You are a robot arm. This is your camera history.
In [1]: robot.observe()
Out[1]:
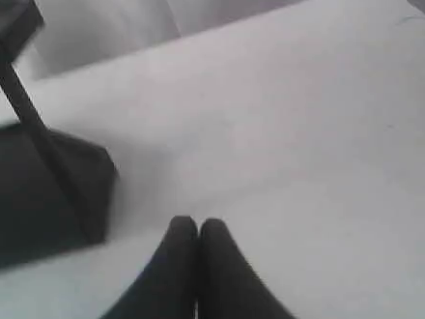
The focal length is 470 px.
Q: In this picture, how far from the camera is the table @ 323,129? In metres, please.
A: Somewhere near 0.435 m.
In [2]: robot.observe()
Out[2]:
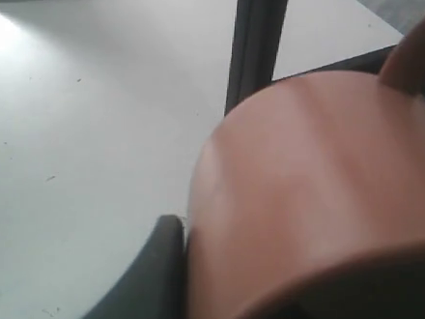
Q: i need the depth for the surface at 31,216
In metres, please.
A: Looks like 0.395 m.
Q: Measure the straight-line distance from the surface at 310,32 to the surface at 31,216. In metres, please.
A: I get 0.397 m.
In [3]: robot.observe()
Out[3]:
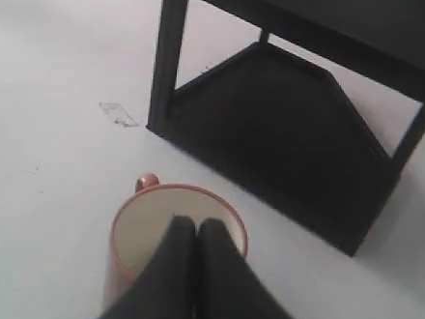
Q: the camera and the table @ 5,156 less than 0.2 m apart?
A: no
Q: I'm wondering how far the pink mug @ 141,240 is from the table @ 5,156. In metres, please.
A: About 0.184 m apart.
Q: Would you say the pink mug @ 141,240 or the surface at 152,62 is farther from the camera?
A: The surface at 152,62 is the farther one.
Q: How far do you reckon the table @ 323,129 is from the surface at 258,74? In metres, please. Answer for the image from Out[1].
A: Roughly 0.148 m in a straight line.
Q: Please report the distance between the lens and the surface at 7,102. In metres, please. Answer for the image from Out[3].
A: The camera is 0.478 m from the surface at 7,102.
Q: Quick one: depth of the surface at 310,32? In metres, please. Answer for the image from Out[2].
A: Looks like 0.595 m.
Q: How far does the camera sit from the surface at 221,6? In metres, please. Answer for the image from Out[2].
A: Close to 0.619 m.
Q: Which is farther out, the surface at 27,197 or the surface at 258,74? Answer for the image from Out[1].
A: The surface at 258,74, it's more distant.
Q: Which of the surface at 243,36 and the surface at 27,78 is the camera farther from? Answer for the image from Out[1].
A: I'd go with the surface at 27,78.
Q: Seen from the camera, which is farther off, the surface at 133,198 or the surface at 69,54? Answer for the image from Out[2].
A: The surface at 69,54, it's more distant.
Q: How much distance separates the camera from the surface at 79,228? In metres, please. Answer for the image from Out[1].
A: I'd estimate 0.410 m.
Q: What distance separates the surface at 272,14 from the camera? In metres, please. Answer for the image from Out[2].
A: The surface at 272,14 sits about 0.193 m away.
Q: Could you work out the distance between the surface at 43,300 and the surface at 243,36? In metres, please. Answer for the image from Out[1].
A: Estimated: 0.437 m.
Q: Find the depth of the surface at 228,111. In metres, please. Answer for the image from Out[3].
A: Roughly 0.501 m from the viewpoint.
